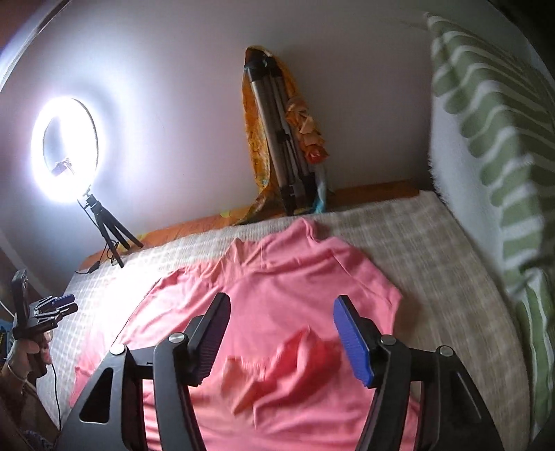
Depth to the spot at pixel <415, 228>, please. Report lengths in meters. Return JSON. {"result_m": 0.309}
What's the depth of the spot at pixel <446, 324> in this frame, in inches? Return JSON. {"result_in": 7.6}
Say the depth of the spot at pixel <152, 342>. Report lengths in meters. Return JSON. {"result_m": 0.271}
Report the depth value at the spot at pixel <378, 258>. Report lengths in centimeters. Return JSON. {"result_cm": 29.7}
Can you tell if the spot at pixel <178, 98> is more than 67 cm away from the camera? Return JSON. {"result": false}
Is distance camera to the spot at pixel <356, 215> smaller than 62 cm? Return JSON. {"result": true}
